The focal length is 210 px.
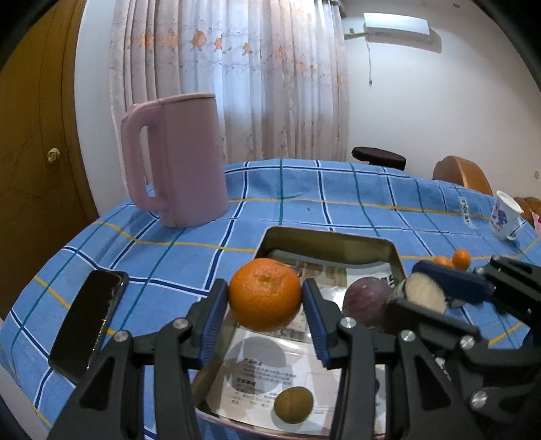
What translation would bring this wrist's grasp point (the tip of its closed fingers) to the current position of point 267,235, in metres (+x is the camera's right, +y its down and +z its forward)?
(0.003, -0.031, 0.097)

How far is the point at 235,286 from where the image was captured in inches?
4.46

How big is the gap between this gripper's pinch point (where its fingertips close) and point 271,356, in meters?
0.070

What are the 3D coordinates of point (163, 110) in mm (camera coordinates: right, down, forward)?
(-142, -169, 229)

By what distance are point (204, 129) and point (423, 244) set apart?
1.280 feet

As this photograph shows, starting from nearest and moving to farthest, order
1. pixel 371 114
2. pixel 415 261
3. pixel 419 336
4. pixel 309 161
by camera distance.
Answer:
1. pixel 419 336
2. pixel 415 261
3. pixel 309 161
4. pixel 371 114

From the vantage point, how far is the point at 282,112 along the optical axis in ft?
4.070

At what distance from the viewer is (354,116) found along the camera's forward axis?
208.6 centimetres

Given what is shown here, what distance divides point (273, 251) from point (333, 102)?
215.3 centimetres

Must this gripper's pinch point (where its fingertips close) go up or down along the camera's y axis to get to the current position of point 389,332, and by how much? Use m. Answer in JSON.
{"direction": "down", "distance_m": 0.019}

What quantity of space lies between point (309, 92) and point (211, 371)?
74.81 inches

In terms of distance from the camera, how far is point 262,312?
0.104 m

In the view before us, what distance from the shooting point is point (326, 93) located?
166.5 cm

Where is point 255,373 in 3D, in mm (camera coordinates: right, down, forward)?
(-7, 111, 135)

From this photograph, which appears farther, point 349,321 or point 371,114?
point 371,114

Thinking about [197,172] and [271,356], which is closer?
[271,356]

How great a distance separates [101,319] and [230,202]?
1.009ft

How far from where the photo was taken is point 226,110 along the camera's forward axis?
1028 mm

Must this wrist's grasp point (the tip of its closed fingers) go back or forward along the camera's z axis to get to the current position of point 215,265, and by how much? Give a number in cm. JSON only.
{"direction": "forward", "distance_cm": 11.0}

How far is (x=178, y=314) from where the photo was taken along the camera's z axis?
0.181 meters

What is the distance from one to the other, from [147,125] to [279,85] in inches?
50.06

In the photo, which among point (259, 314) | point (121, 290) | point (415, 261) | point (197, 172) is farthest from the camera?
point (197, 172)

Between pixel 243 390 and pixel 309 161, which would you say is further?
pixel 309 161

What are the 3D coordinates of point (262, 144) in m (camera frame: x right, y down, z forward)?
(-0.012, -0.586, 1.313)

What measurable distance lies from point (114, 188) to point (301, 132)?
141.9 cm

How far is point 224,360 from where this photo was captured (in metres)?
0.144

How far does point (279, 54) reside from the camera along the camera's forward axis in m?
1.018
